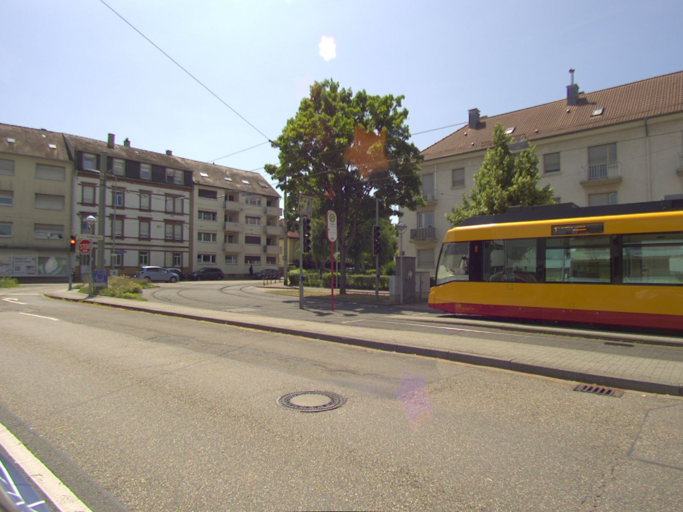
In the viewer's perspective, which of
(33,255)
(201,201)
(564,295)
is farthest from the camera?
(201,201)

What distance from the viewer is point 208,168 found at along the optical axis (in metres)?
60.9

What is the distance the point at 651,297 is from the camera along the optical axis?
10191 millimetres

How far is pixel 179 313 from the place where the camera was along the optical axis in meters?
12.8

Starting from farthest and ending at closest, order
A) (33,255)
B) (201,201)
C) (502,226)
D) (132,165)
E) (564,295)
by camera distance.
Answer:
1. (201,201)
2. (132,165)
3. (33,255)
4. (502,226)
5. (564,295)

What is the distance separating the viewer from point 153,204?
50719 millimetres

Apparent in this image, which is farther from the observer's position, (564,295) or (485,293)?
(485,293)

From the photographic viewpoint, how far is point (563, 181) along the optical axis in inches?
1067

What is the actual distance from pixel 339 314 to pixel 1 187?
42.9 m

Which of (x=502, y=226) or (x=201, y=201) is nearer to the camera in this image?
(x=502, y=226)

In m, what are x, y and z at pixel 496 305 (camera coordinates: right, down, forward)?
(4.57, 1.41, 12.56)

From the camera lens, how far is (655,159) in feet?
79.0

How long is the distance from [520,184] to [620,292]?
6998 millimetres

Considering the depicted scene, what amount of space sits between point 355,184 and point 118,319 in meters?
14.0

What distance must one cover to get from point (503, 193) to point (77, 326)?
14.5 meters

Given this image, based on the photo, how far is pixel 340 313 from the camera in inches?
591

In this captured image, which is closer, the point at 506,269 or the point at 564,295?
the point at 564,295

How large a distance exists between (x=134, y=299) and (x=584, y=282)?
56.1ft

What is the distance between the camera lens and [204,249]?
55.2 metres

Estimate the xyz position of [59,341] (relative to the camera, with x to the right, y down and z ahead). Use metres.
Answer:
(-5.42, 1.60, 8.18)

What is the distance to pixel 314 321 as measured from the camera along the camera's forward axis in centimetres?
1273

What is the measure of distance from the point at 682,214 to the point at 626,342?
3.49 metres

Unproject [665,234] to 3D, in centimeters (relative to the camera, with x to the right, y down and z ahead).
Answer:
(902, -59, 1189)
